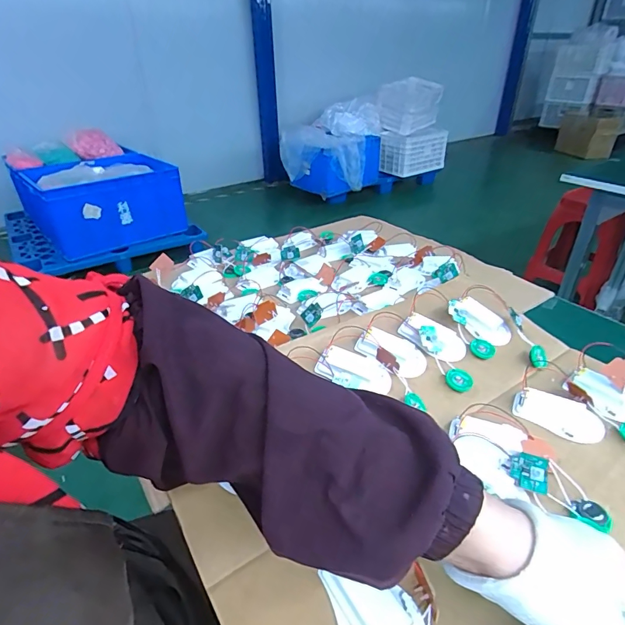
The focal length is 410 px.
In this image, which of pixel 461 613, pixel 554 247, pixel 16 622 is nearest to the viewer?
pixel 16 622

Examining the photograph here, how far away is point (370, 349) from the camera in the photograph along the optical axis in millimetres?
471

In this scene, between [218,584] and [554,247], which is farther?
[554,247]

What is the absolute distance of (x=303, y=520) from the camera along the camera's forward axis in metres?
0.223

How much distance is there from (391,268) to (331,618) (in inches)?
19.94

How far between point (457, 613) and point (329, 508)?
0.144 metres

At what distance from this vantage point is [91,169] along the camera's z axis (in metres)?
2.236

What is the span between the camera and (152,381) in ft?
0.709

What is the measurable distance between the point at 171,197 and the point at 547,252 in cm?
194.1

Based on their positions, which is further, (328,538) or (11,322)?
(328,538)

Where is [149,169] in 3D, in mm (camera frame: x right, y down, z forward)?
(-892, -780, 2250)

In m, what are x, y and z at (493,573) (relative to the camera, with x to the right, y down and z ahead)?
(0.092, 0.133, 0.210)

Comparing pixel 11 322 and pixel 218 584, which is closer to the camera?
pixel 11 322

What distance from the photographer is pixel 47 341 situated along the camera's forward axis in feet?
0.625

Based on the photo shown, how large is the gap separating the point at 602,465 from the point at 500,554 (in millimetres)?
233

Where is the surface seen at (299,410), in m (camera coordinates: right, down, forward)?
(-0.007, 0.054, 0.228)

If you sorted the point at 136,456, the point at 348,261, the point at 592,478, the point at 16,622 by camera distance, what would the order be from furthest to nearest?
the point at 348,261 > the point at 592,478 > the point at 136,456 > the point at 16,622

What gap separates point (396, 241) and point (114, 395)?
1.998 ft

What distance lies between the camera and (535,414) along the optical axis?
419mm

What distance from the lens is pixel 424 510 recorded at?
205 millimetres

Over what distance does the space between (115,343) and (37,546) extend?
0.093m

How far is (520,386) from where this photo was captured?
46.2 centimetres

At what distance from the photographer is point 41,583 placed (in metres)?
0.170
